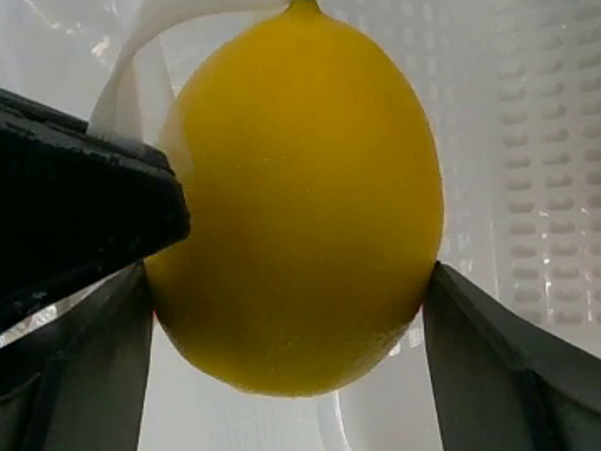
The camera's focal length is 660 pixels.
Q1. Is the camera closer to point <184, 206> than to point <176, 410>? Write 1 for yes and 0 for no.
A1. 1

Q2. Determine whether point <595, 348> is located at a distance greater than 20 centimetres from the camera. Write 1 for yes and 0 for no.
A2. 1

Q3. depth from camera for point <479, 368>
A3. ~10.5 centimetres

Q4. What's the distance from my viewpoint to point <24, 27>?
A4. ~41.5 centimetres

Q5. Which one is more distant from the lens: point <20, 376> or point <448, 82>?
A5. point <448, 82>

